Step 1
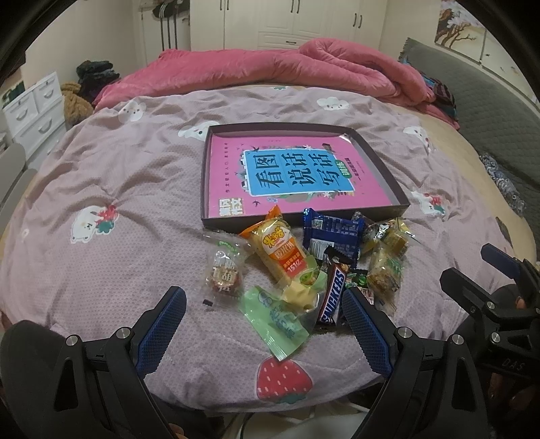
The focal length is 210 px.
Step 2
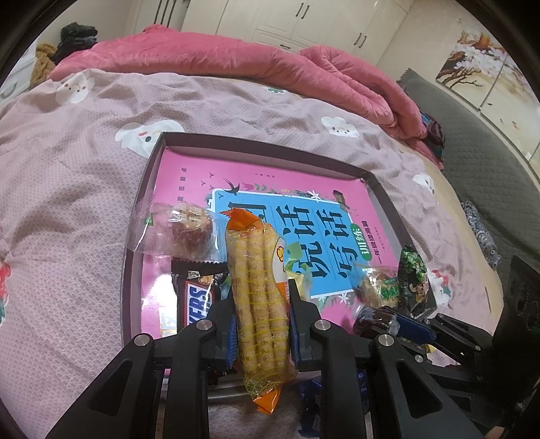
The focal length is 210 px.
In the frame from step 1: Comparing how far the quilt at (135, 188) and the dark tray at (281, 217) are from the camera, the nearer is the dark tray.
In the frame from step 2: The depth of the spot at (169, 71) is 0.37 meters.
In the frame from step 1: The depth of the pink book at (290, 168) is 0.33 meters.
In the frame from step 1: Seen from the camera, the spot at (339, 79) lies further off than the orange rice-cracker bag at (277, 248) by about 0.44 meters.
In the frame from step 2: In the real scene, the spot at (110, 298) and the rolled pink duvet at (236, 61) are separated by 0.62 meters, point to point.
